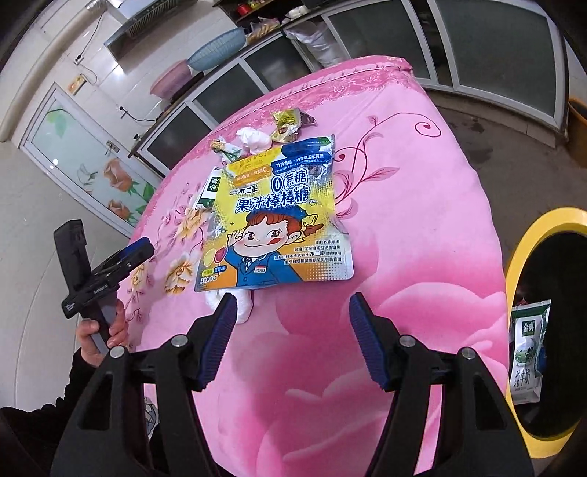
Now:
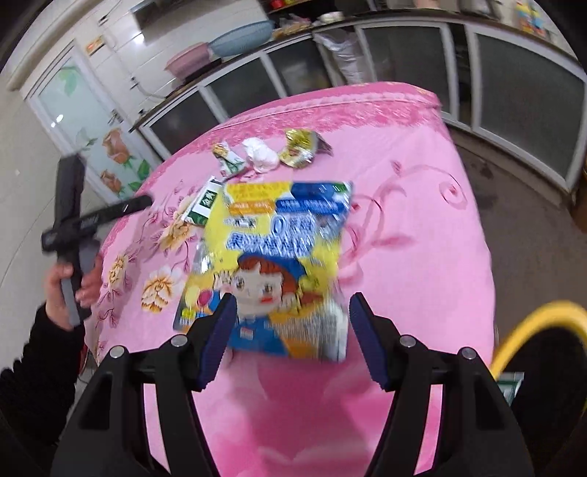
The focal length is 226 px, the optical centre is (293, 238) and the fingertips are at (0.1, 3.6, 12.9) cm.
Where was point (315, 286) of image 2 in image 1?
[316, 220]
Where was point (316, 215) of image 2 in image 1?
[307, 167]
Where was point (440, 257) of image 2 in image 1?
[425, 177]
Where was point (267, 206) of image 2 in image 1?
[265, 171]
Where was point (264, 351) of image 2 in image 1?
[278, 280]
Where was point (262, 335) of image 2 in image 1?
[273, 267]
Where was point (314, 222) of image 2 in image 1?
[307, 173]
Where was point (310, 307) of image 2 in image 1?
[314, 236]
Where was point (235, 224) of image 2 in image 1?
[240, 193]
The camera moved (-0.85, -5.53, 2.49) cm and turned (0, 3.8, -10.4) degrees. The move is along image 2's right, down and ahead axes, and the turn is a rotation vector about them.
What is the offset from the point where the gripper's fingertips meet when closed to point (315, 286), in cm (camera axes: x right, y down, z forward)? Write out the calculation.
Match in image 1: (316, 220)
Lens distortion: small
Corrected for the turn = (316, 220) rotated by (0, -3.8, 10.4) degrees = (304, 223)
Parallax in y = 223 − 286 = -63 px
Pixels from centre = 223 − 238 = -15 px
Depth = (focal length × move down − pixels from centre × move ahead) ÷ parallax = (226 × (-5.53) − (-15) × 2.49) ÷ (-63) = (-1249.78 − (-37.35)) ÷ (-63) = -1212.43 ÷ (-63) = 19.2 cm
Right of the camera = (x − centre x) × depth ÷ focal length = (315 − 293) × 19.2 ÷ 226 = 1.9 cm
Down from the camera = (y − centre y) × depth ÷ focal length = (286 − 238) × 19.2 ÷ 226 = 4.1 cm
From the fingertips = (right, down, depth) − fingertips = (1.9, 4.1, 19.2) − (0.1, 3.6, 12.9) = (1.8, 0.5, 6.3) cm
Between the fingers? no
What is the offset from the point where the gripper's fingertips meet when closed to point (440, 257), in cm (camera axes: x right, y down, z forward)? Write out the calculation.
Match in image 1: (425, 177)
Lens distortion: too large to triangulate
Estimated depth ≈ 17.6 cm
Right of the camera ≈ 13.6 cm
Down from the camera ≈ 1.7 cm
From the fingertips = (right, down, depth) − fingertips = (13.6, 1.7, 17.6) − (0.1, 3.6, 12.9) = (13.5, -1.9, 4.7) cm
Between the fingers? no
